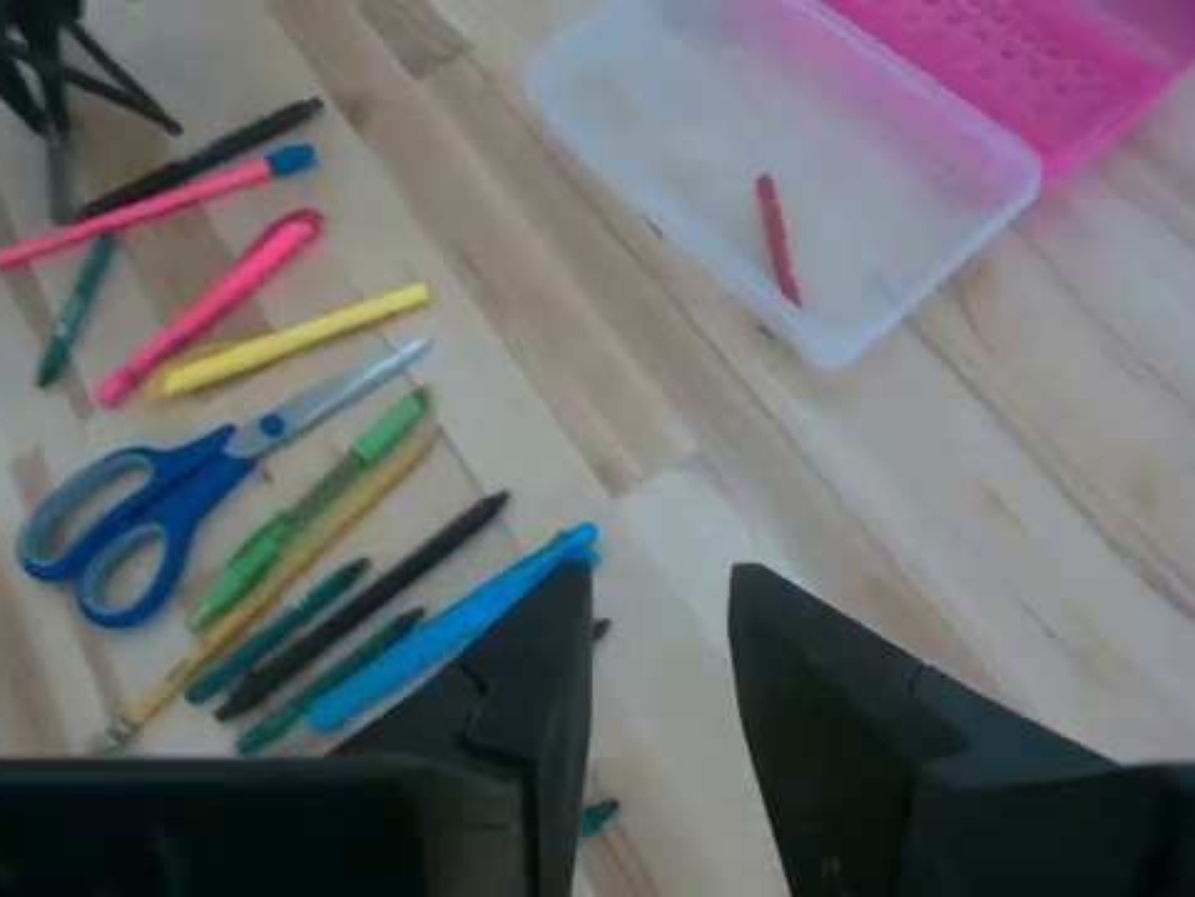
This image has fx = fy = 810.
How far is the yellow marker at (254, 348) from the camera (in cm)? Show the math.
Physical size ≈ 14.0 cm
Opposite edges: (146, 389), (424, 285)
Size in the image = sqrt((424 - 146)^2 + (389 - 285)^2) = 297 px
Depth = focal length * physical size / size in the image = 810 * 14.0 / 297 = 38.2 cm
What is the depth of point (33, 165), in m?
0.44
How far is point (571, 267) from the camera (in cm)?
39.1
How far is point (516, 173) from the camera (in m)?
0.41
